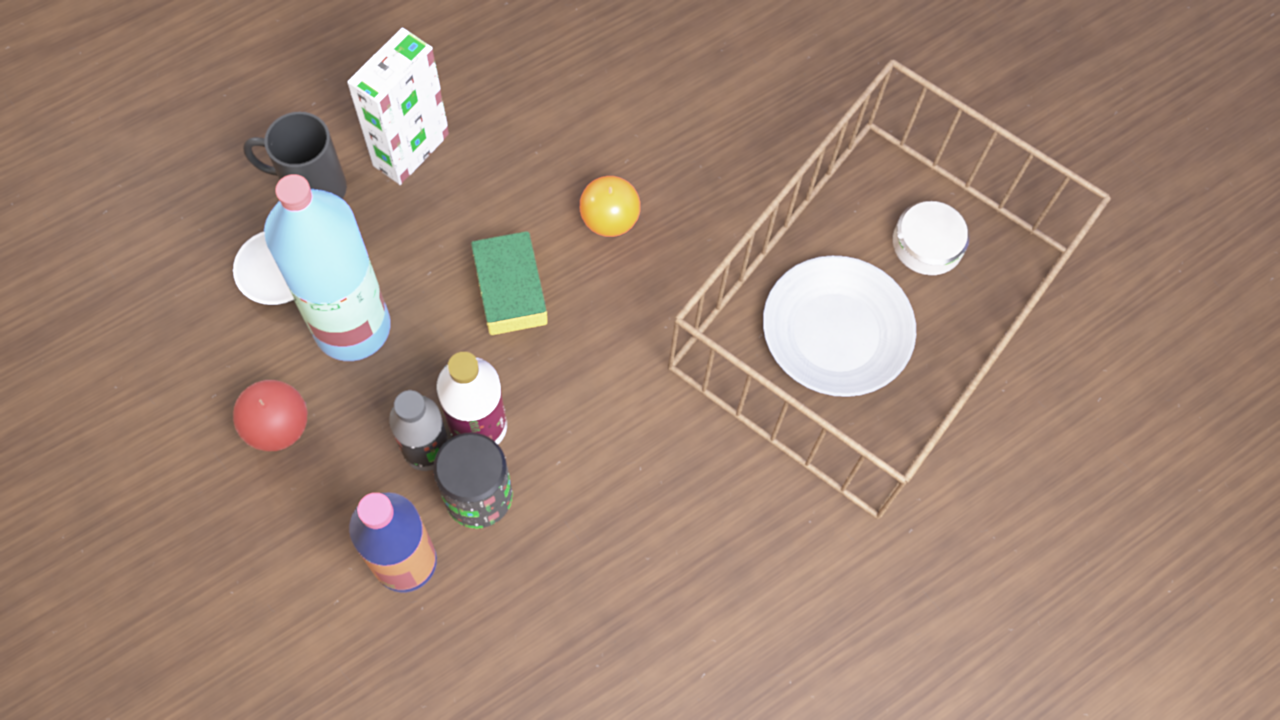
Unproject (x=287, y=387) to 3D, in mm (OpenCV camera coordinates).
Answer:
(-379, 30, 1379)

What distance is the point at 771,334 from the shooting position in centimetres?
146.0

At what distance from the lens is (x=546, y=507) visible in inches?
55.00

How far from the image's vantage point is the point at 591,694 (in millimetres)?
1323

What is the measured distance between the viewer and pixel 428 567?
4.368 ft

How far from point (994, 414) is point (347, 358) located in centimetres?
73.5

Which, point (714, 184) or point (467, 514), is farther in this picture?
point (714, 184)

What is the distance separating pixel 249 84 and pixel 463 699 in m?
0.801

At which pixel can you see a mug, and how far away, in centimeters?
[300,147], 151.0 centimeters

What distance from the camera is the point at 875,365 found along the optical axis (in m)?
1.464

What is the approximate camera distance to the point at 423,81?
1438 mm

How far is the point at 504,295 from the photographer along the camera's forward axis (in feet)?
4.755

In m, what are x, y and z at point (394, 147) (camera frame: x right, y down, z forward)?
(-0.282, -0.244, 1.473)

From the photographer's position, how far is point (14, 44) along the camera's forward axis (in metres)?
1.600

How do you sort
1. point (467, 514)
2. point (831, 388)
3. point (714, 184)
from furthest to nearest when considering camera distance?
1. point (714, 184)
2. point (831, 388)
3. point (467, 514)

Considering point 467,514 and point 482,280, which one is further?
point 482,280

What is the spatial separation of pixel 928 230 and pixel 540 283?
458 millimetres

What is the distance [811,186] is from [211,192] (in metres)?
0.713
